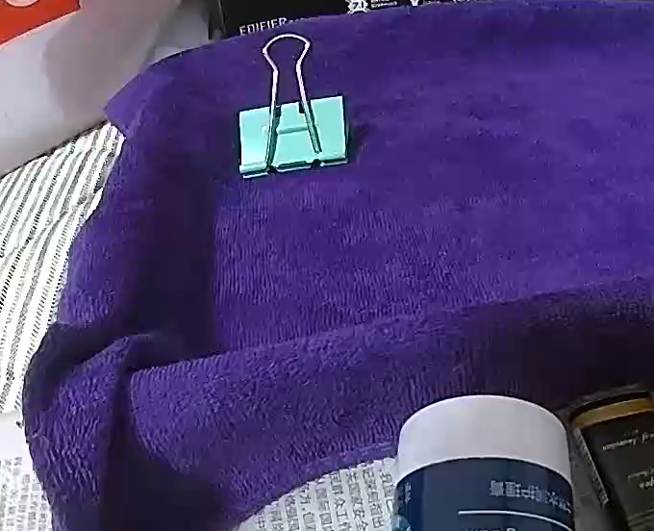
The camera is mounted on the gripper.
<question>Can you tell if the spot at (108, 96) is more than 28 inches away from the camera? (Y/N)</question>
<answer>N.</answer>
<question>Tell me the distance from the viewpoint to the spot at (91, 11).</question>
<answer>Roughly 10.4 inches.</answer>
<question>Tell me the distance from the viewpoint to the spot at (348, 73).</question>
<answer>Roughly 10.6 inches.</answer>
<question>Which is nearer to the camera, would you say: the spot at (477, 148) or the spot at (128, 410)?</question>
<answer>The spot at (128, 410).</answer>
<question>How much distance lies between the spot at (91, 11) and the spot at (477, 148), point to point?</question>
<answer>Roughly 8.0 inches.</answer>
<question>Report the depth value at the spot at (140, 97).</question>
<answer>Roughly 9.8 inches.</answer>
